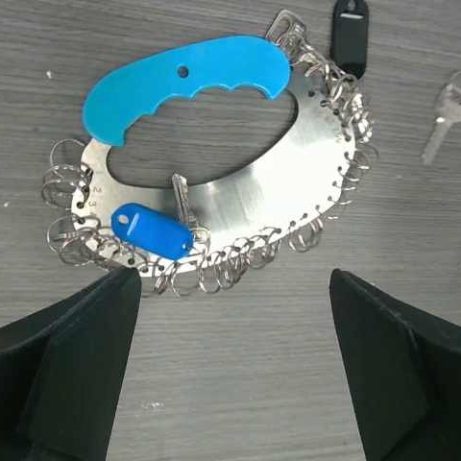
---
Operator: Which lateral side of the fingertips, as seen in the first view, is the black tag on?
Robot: Right
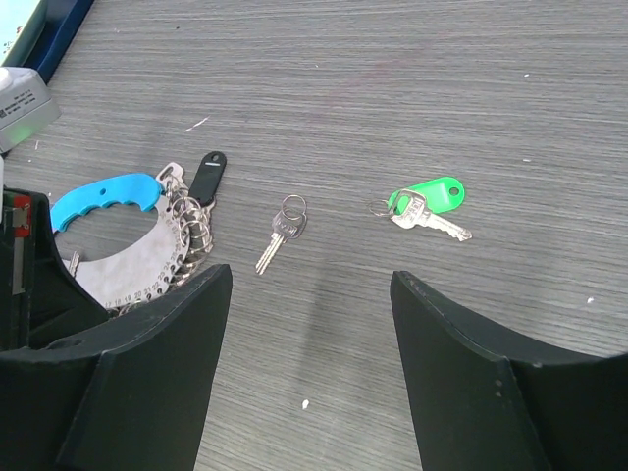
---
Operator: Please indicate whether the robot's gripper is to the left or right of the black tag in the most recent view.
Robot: Right
